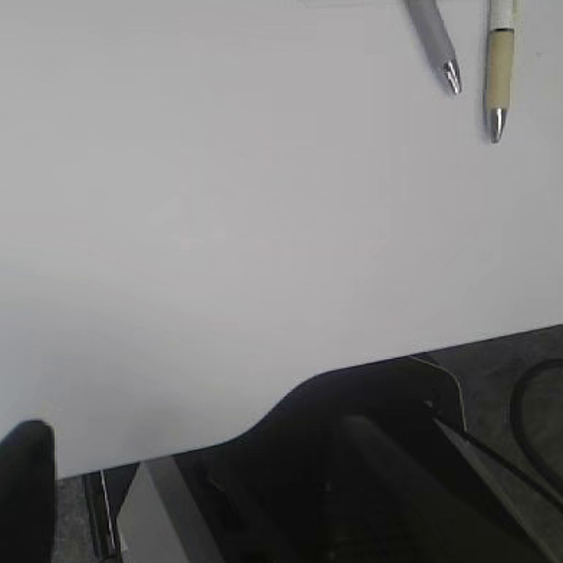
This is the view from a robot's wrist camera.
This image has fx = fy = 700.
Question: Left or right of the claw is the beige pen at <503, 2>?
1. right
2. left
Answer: 1

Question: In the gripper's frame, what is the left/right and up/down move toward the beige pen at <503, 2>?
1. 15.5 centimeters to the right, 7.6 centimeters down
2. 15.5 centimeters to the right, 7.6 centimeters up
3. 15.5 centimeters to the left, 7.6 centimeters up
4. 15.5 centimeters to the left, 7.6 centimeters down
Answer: 2

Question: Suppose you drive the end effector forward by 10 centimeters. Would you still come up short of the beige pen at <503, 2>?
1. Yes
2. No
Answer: 1

